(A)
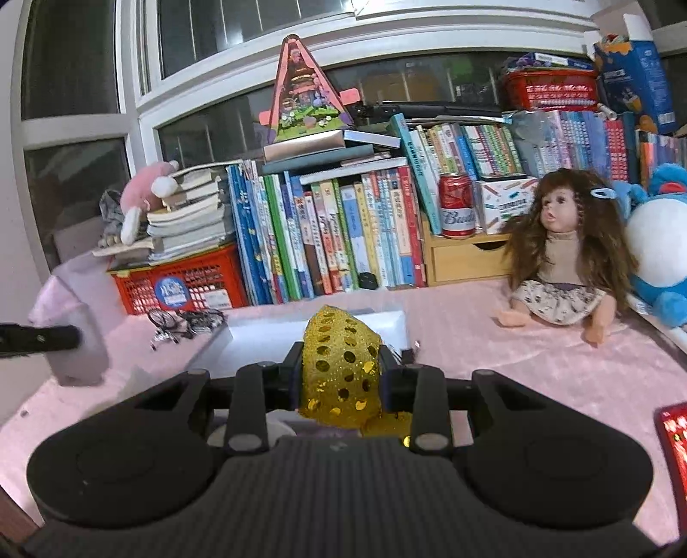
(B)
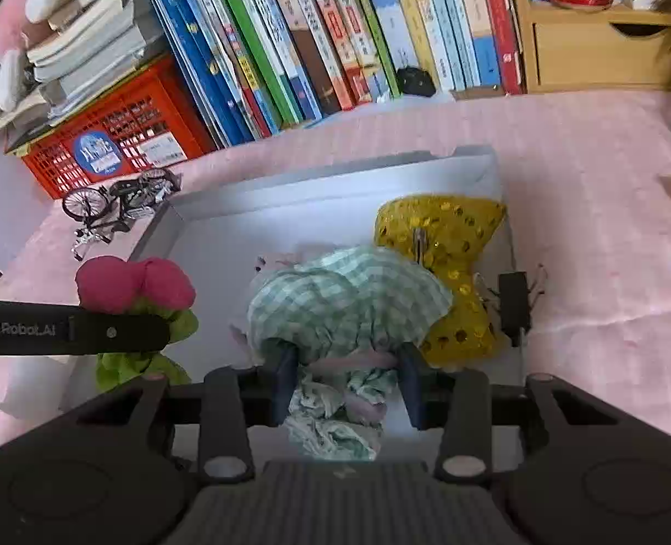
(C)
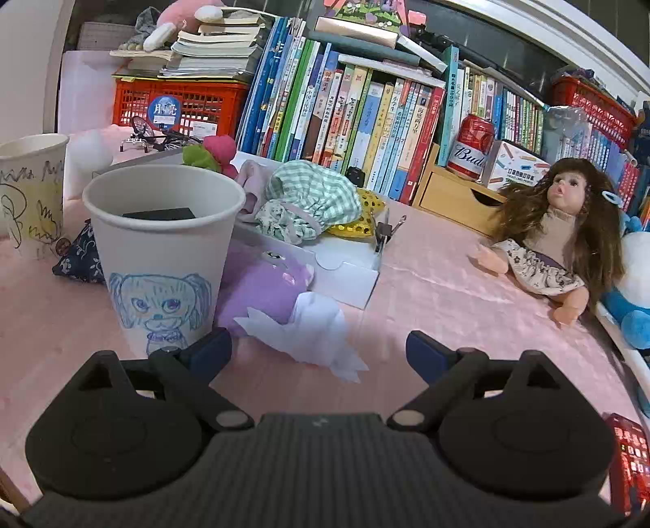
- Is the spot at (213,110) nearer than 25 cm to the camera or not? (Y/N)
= N.
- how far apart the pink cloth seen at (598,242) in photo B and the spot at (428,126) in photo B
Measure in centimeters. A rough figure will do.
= 20
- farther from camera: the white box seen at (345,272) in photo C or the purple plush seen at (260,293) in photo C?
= white box
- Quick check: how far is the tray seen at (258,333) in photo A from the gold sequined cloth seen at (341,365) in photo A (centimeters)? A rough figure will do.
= 41
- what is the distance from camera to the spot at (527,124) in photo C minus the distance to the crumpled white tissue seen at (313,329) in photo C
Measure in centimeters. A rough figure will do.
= 30
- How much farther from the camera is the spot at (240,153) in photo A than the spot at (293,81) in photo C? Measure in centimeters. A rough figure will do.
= 36
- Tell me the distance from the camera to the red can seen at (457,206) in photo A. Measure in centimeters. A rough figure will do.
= 51
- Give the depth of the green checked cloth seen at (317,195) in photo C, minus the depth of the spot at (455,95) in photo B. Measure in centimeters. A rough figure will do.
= -14
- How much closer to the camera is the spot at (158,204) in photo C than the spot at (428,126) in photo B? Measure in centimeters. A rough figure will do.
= 22
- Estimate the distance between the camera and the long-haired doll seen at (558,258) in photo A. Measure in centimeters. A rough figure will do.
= 38
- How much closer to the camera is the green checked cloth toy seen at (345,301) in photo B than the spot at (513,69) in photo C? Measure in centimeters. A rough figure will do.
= 42
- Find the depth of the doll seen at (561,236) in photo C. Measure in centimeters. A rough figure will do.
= 32
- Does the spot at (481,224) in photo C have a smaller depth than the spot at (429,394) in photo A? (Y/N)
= N.
